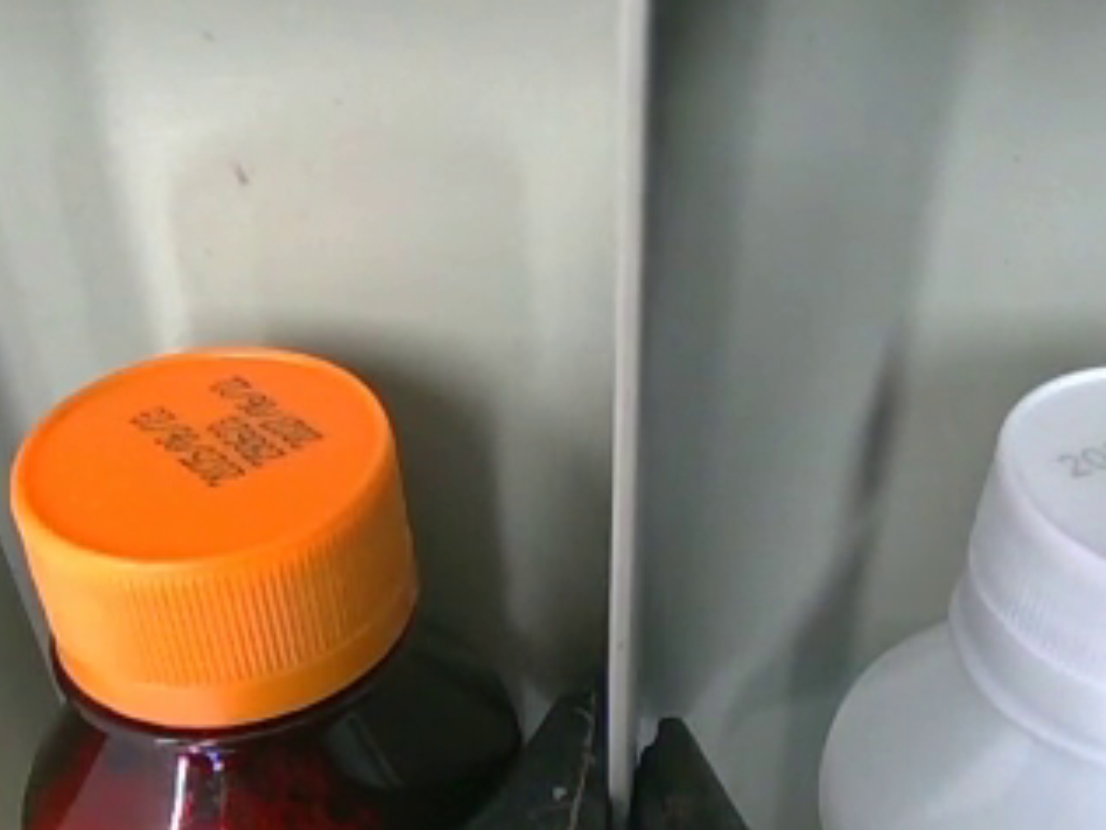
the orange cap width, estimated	1.3 inches
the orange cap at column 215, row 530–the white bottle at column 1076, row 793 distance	3.2 inches
